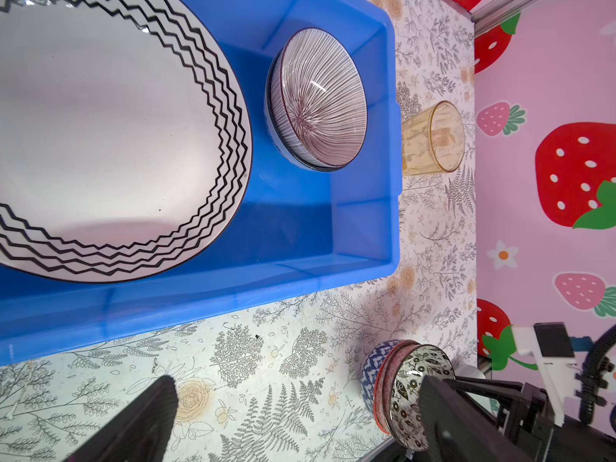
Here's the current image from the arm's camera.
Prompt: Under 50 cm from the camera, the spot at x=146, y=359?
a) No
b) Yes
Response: b

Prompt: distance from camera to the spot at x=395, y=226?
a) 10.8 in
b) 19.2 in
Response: a

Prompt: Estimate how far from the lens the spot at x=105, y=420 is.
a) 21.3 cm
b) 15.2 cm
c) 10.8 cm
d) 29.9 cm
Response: a

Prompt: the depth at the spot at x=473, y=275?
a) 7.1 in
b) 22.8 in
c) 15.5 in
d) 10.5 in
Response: b

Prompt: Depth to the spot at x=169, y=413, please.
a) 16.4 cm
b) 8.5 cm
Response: b

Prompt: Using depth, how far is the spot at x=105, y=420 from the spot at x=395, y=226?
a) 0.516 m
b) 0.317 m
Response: b

